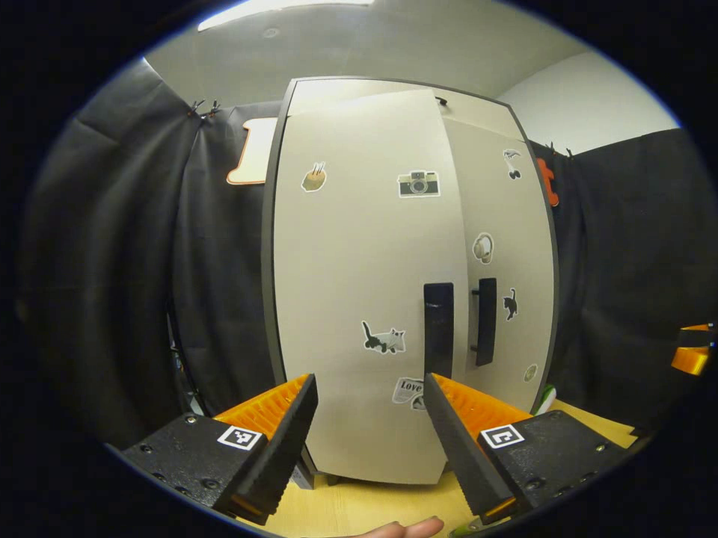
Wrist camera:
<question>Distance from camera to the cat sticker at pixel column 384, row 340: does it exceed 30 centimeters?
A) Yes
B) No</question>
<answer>B) No</answer>
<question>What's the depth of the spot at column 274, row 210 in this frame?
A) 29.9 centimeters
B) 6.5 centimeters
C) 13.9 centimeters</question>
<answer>A) 29.9 centimeters</answer>
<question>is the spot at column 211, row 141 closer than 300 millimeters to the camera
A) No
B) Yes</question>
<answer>A) No</answer>
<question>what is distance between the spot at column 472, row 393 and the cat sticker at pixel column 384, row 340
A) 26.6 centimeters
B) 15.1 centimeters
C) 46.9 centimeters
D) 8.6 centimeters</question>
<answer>B) 15.1 centimeters</answer>
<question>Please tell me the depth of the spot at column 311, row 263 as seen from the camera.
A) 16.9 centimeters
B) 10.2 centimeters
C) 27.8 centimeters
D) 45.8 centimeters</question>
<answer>C) 27.8 centimeters</answer>
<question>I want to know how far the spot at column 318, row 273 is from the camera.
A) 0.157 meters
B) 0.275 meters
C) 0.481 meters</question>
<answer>B) 0.275 meters</answer>
